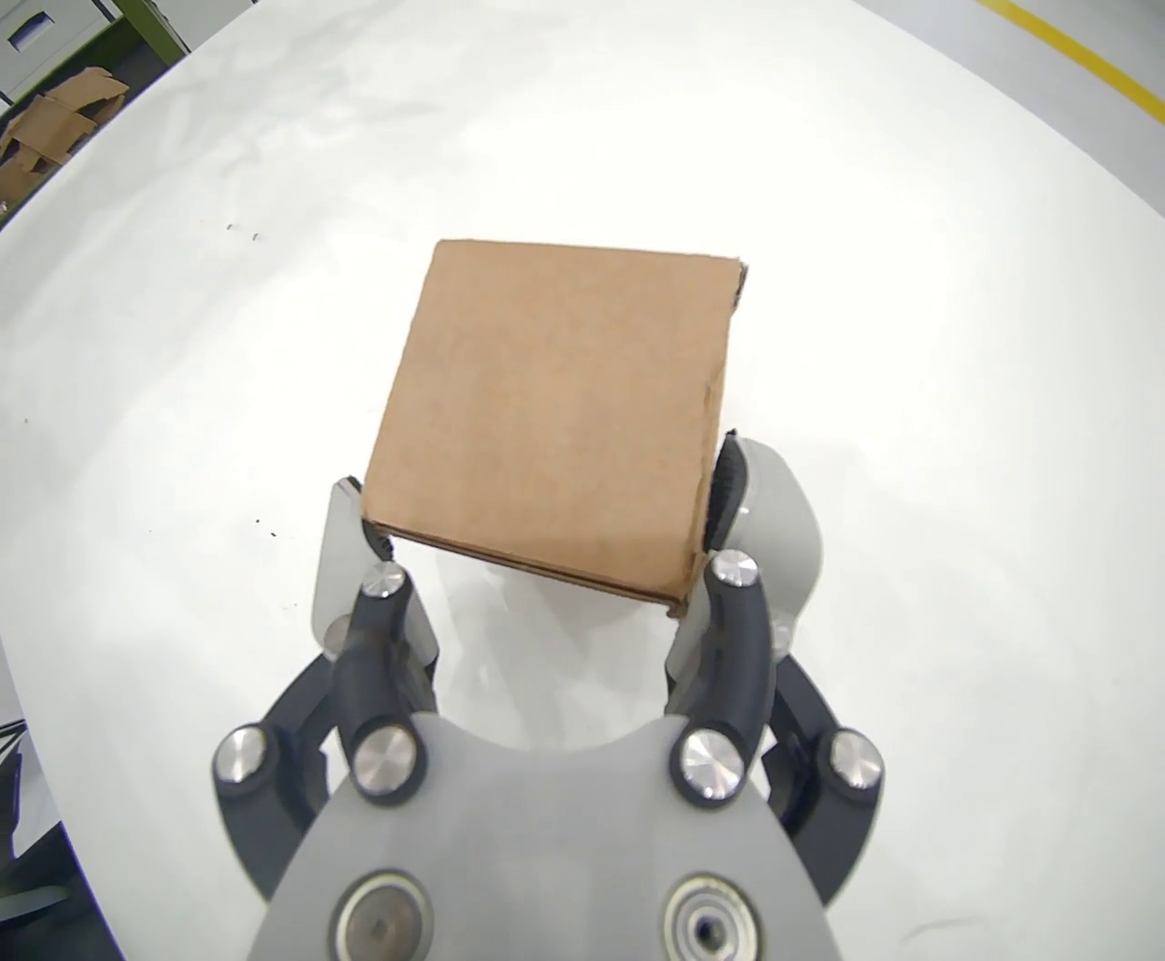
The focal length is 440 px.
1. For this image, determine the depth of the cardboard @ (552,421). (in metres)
0.095
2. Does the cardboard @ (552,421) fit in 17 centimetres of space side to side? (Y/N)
Y
